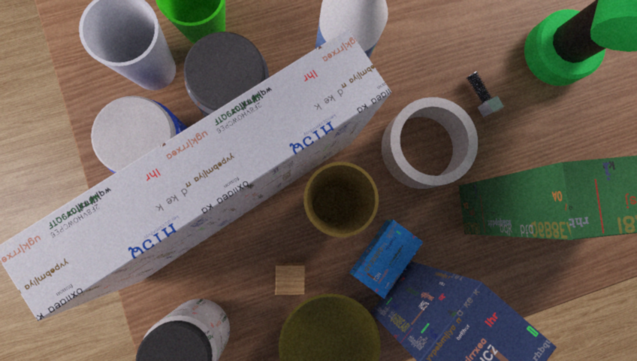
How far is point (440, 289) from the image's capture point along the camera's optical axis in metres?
0.39

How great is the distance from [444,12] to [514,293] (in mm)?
346

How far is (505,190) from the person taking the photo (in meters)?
0.43

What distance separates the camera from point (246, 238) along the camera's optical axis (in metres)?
0.52

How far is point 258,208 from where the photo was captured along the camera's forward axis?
1.715 ft

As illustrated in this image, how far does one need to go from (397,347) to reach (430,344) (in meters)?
0.20

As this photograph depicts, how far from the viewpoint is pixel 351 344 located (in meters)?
0.51

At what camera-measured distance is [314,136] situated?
319 mm

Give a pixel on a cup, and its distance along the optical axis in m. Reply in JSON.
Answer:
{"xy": [128, 40], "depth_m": 0.493}

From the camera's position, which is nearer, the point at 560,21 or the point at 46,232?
the point at 46,232

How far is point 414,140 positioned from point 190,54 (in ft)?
0.89

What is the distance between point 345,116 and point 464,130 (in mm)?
230

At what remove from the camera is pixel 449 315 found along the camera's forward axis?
0.34 m

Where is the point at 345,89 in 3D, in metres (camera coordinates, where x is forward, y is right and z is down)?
(0.323, 0.019, -0.064)

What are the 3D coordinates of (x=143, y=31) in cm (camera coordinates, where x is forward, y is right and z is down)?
(48.8, -18.7, -15.8)

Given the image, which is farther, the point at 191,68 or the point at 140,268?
the point at 191,68

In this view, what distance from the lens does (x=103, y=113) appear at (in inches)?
16.23

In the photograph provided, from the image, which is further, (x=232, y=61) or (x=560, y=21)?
(x=560, y=21)

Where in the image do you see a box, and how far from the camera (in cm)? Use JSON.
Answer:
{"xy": [386, 257], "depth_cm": 49.3}
